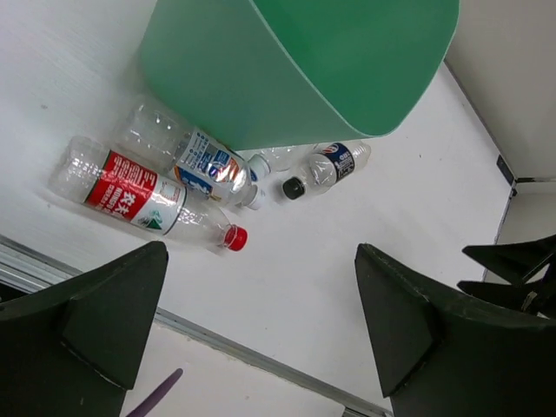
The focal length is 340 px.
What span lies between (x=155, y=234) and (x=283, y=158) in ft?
0.653

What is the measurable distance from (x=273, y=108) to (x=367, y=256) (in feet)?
0.566

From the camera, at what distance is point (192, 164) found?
381mm

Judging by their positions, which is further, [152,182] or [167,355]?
[167,355]

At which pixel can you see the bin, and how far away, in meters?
(304, 60), 0.430 meters

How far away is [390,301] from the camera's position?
0.106 m

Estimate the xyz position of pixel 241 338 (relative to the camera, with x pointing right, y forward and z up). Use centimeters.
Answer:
(-4.3, 49.4, -18.4)

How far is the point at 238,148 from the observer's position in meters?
0.419

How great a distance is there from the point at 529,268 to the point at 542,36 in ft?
1.601

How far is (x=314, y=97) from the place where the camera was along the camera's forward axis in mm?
227

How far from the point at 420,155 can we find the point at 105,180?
597 millimetres

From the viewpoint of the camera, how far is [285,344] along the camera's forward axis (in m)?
0.535

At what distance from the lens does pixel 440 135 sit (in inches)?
28.75

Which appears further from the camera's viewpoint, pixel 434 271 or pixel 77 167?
pixel 434 271

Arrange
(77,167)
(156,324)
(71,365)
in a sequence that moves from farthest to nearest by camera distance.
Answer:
(156,324), (77,167), (71,365)

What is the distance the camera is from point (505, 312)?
0.248 feet

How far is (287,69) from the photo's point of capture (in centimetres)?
21.7

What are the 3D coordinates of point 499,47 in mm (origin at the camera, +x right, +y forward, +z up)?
(455, 674, 329)

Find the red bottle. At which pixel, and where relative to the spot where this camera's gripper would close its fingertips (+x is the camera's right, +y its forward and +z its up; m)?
(130,198), offset (-0.140, 0.201, 0.030)
